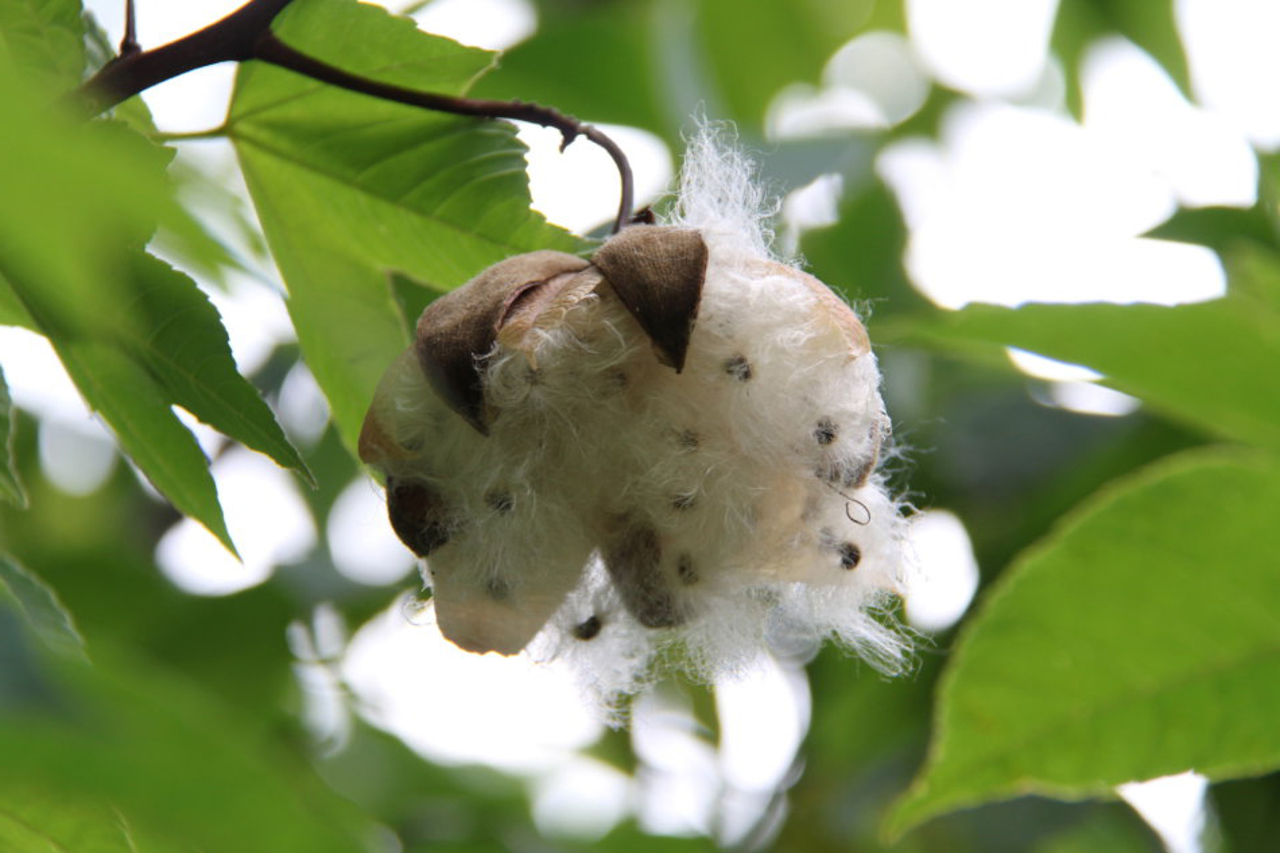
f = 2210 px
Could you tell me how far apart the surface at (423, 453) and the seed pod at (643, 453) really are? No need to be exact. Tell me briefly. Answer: About 3cm apart.
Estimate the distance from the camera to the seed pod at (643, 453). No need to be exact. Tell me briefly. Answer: The depth is 34cm.
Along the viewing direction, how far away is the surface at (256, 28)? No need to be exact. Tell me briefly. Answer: Approximately 35cm.
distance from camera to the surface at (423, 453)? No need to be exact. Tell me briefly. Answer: 34cm, roughly.
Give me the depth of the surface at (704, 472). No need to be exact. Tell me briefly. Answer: 34cm from the camera.
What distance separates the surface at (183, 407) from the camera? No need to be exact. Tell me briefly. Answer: Somewhere near 33cm.
